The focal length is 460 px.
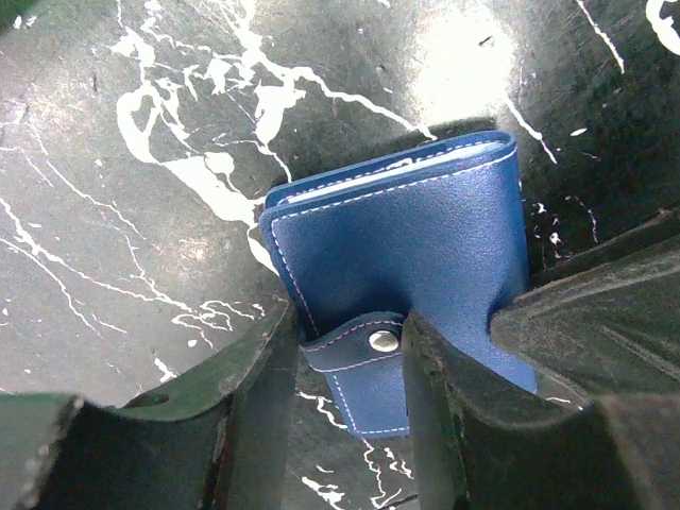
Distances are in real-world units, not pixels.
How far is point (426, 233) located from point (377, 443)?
12.2cm

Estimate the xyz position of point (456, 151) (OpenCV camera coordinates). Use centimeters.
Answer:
(3.1, -2.7, 12.0)

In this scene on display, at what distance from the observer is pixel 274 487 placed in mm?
100

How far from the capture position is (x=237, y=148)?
0.14 m

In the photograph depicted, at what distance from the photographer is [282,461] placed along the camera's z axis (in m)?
0.11

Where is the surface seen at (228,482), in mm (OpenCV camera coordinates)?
(-16, 32, 65)

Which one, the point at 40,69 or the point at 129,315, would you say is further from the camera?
the point at 129,315

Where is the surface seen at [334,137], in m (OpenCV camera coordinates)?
(-0.002, -0.034, 0.135)

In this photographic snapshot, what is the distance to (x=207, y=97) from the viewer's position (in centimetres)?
12.9

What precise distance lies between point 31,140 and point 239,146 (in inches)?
2.37

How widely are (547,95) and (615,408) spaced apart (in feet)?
0.39

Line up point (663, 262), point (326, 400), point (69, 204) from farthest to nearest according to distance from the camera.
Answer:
point (326, 400) → point (69, 204) → point (663, 262)

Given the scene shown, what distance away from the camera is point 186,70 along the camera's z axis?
0.413 ft

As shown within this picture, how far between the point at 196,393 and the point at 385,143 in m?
0.09

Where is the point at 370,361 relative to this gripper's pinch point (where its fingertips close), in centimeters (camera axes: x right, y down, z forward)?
(0.7, 1.6, 0.2)

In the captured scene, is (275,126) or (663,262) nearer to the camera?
(663,262)

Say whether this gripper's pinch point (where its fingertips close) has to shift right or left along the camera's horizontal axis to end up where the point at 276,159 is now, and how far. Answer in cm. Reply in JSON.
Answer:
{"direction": "left", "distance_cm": 2.2}

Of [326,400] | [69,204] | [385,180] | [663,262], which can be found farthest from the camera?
[326,400]

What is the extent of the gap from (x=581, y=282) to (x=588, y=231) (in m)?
0.05

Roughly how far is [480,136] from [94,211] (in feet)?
0.39

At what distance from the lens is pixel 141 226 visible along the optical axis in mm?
150

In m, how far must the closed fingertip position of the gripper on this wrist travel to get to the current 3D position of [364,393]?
0.04

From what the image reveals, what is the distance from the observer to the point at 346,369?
15.9 cm

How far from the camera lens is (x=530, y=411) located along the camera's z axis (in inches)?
1.52

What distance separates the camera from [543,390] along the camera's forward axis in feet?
0.62

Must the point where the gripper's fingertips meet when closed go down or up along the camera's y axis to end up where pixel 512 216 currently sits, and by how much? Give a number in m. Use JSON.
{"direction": "up", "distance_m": 0.030}

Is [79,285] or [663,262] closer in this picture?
[663,262]
